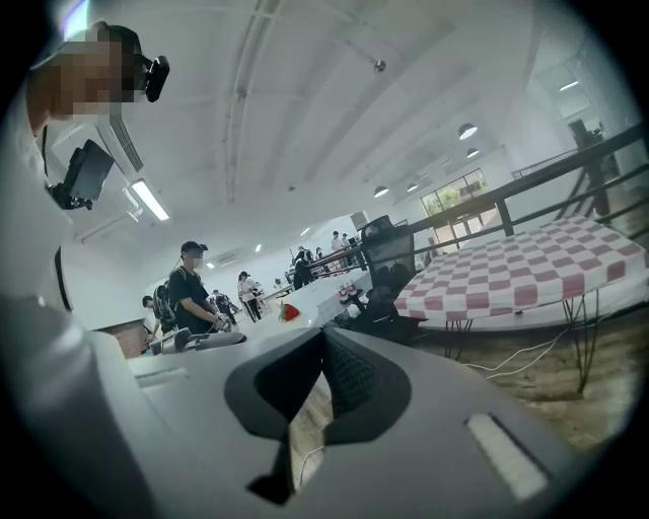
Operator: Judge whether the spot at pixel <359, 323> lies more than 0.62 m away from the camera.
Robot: Yes.
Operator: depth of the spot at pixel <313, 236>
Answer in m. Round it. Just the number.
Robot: 5.9
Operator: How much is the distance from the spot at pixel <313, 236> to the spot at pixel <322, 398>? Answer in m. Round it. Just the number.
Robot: 5.3
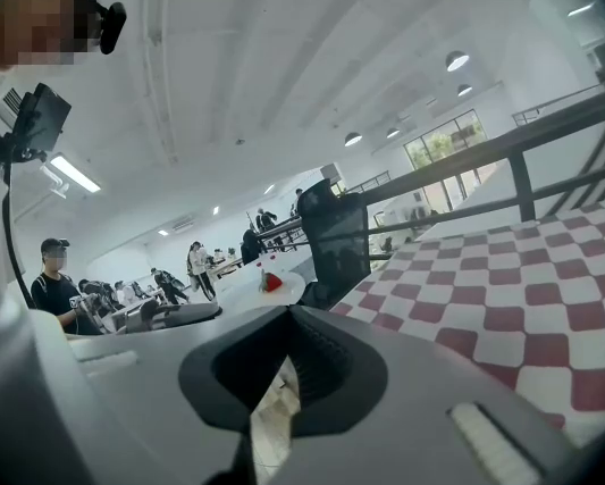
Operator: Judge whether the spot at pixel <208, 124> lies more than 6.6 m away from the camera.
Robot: No.
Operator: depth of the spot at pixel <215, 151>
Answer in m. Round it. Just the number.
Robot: 3.7
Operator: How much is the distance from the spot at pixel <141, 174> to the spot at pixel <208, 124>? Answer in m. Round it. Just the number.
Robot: 2.2
